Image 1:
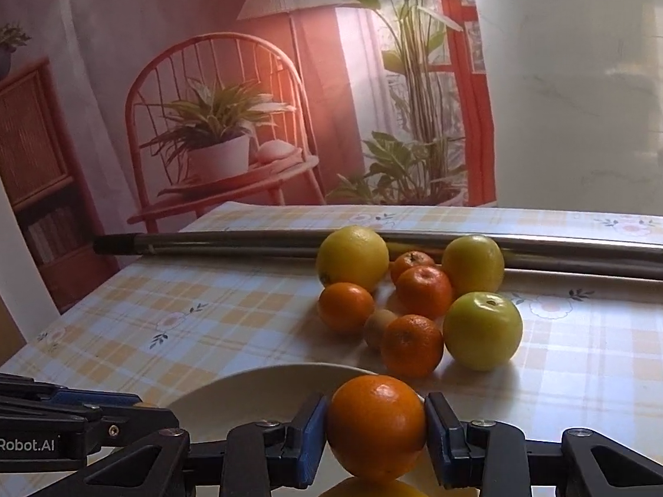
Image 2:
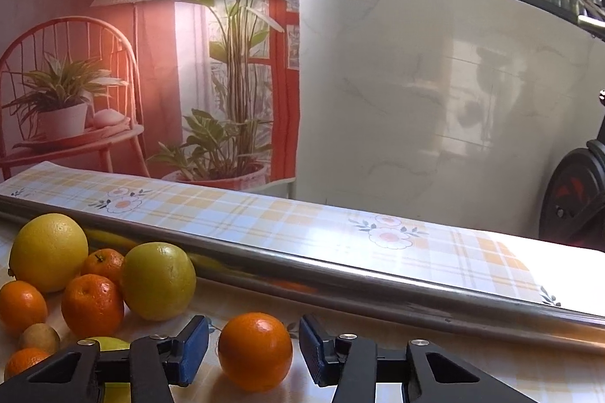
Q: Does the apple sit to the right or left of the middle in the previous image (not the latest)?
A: right
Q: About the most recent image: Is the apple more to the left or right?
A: left
